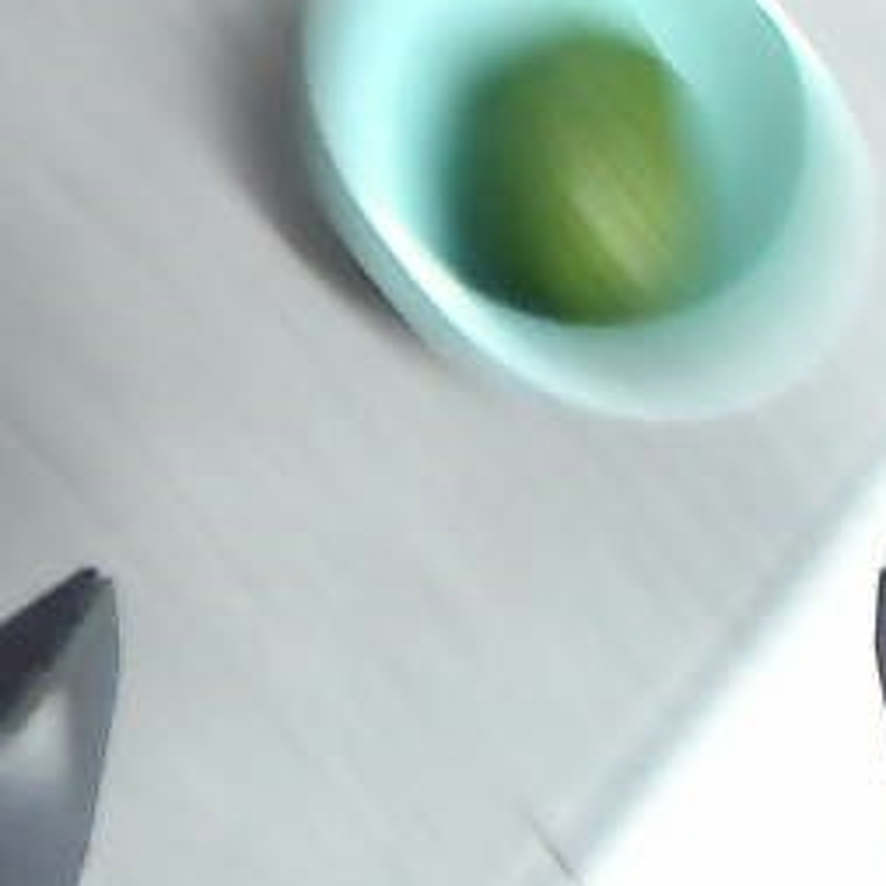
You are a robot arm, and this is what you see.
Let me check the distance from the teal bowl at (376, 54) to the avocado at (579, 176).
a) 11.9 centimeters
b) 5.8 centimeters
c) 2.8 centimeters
b)

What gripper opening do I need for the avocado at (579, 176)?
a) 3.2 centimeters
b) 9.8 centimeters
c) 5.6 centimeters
c)

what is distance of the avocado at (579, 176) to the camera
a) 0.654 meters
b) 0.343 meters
b)

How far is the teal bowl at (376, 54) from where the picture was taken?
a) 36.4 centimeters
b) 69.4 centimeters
a)

